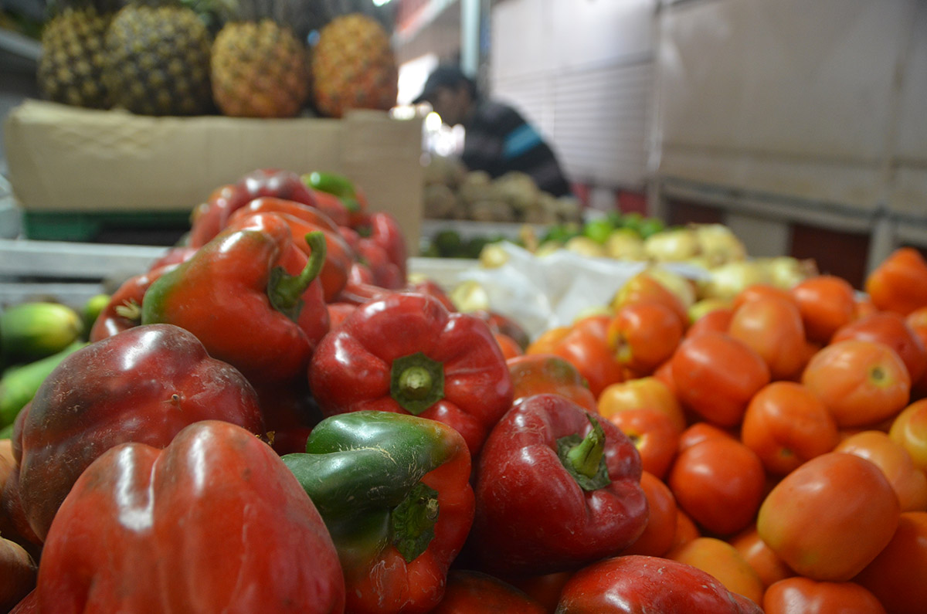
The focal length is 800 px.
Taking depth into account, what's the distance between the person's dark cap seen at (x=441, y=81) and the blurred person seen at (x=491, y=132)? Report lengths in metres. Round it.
0.3
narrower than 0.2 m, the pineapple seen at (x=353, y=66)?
Yes
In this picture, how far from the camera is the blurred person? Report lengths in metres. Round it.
2.9
